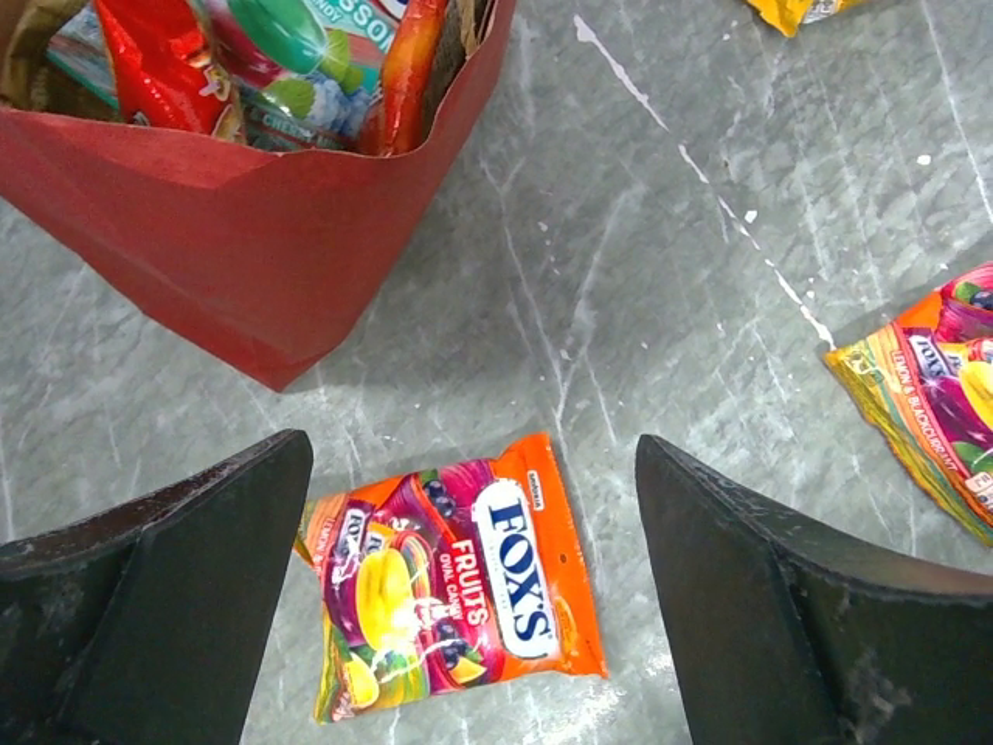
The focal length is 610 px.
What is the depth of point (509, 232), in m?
0.385
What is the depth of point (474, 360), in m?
0.377
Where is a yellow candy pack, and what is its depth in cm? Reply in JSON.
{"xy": [919, 376], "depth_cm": 32.6}
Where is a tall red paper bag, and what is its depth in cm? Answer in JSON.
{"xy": [256, 252], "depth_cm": 18.2}
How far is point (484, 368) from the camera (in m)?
0.376
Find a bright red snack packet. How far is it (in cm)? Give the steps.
Location: (171, 81)
Endpoints: (115, 84), (213, 60)
Apparent size = √((213 - 115)² + (84 - 60)²) = 101 px
Actual size ≈ 3.4 cm
Distance = focal length × actual size / apparent size = 610 × 3.4 / 101 = 20.5 cm
